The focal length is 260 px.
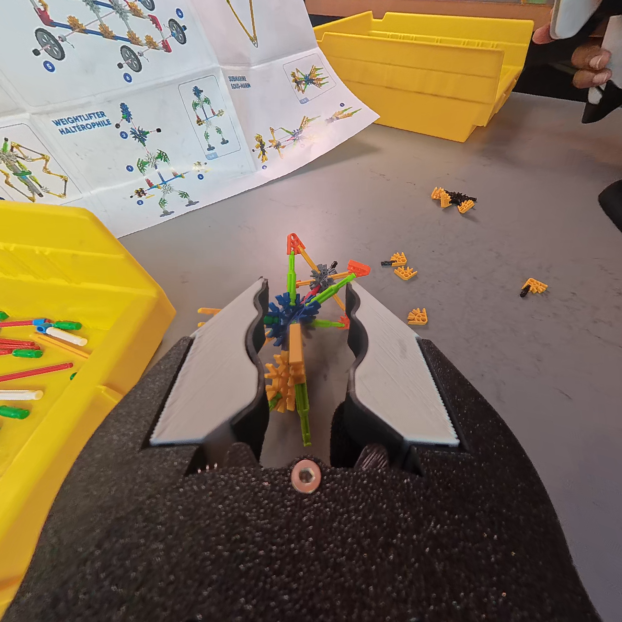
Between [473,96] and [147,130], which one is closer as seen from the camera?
[147,130]

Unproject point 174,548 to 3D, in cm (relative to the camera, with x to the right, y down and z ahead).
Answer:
(-2.2, 3.9, 4.3)

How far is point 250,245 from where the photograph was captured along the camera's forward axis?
0.872 ft

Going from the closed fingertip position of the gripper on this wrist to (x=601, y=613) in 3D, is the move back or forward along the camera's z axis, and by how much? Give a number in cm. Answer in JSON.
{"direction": "back", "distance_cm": 3.7}

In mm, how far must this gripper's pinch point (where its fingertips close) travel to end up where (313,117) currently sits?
341

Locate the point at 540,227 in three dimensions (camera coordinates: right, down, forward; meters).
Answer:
(0.239, -0.086, 0.271)

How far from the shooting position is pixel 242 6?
12.34 inches

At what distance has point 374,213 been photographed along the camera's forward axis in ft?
0.962

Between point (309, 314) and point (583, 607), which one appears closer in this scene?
point (583, 607)

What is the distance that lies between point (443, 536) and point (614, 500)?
0.178m

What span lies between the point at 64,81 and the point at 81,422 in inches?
11.55

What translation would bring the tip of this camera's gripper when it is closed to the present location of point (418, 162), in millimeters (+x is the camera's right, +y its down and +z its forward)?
(147, -190, 207)

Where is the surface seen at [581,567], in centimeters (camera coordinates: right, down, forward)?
(12.9, 12.2, 12.4)

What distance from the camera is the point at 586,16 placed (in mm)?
266

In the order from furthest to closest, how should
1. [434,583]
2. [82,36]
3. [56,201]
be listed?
[56,201] → [82,36] → [434,583]

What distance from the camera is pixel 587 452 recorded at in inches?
5.97

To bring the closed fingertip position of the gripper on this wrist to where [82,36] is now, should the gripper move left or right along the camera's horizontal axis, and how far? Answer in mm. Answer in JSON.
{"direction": "left", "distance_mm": 194}

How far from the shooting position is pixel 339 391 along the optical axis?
176 mm

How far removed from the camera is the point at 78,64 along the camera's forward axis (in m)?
0.227

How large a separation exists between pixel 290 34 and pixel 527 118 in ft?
1.324

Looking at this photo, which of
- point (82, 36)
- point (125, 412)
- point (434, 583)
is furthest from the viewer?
point (82, 36)

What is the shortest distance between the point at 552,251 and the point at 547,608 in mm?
308

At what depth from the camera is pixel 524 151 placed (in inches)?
14.59

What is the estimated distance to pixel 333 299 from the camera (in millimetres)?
223

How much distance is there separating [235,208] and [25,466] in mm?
272

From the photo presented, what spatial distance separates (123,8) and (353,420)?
386 millimetres

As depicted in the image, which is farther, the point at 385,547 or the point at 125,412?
the point at 125,412
